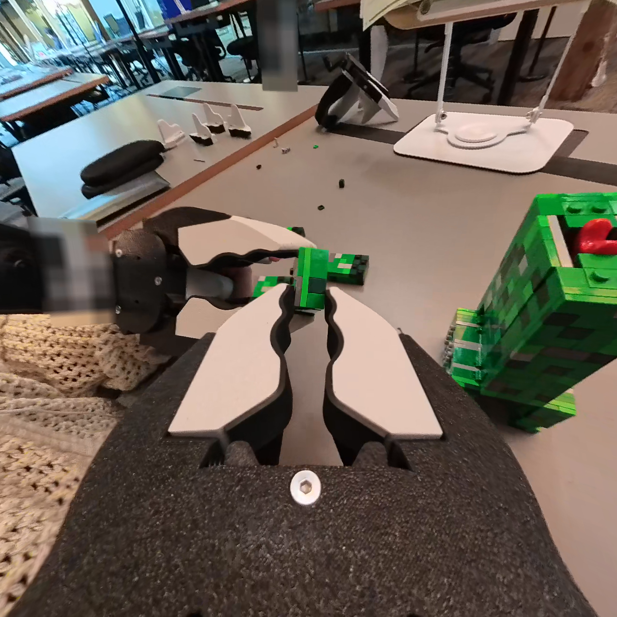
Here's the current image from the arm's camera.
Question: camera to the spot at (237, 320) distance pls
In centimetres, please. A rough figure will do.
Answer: Around 10 centimetres.

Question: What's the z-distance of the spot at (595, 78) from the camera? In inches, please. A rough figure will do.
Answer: Around 68 inches.

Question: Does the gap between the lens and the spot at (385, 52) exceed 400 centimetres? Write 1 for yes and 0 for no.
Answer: 0

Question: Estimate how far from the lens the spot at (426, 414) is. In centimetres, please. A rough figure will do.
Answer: Around 7 centimetres.

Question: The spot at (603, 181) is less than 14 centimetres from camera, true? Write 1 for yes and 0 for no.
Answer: 0

